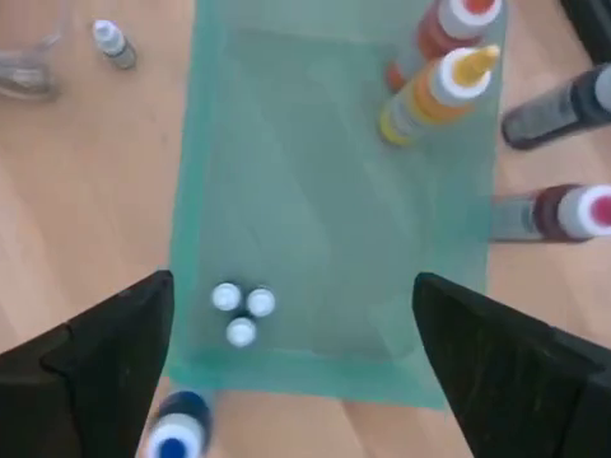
Prompt: Could you work out the full three-part move from my fingertips to the purple-capped at (584,98)?
A: left: 17.6 centimeters, down: 4.2 centimeters, forward: 15.3 centimeters B: right: 17.6 centimeters, up: 4.2 centimeters, forward: 15.3 centimeters C: left: 17.6 centimeters, up: 4.2 centimeters, forward: 15.3 centimeters D: right: 17.6 centimeters, down: 4.2 centimeters, forward: 15.3 centimeters
Response: B

Prompt: How far is the yellow bottle at (442,70) from the end effector fingertips?
A: 11.2 centimeters B: 17.8 centimeters
Response: B

